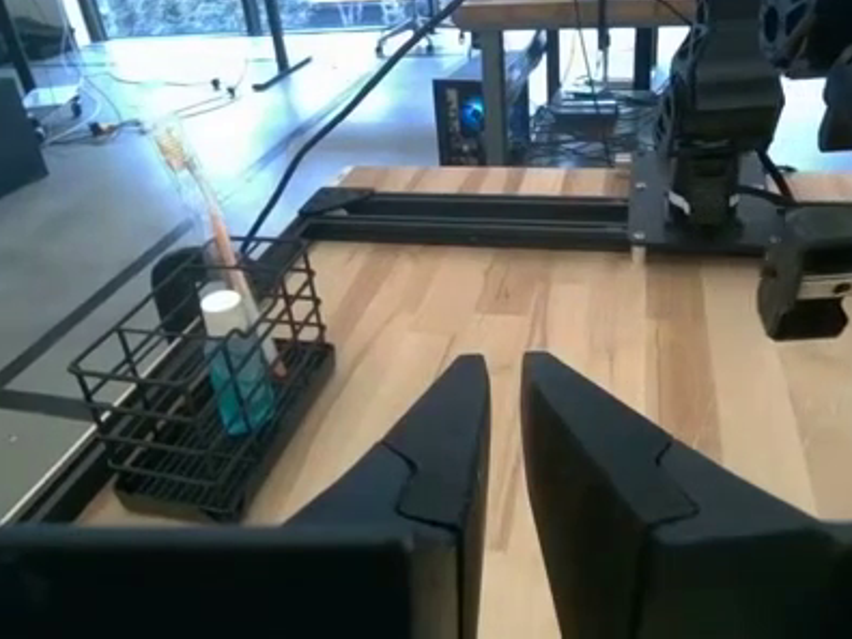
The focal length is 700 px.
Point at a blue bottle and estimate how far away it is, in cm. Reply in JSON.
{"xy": [242, 381], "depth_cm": 39.9}
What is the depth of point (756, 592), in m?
0.04
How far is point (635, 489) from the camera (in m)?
0.06
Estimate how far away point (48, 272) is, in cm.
256.2
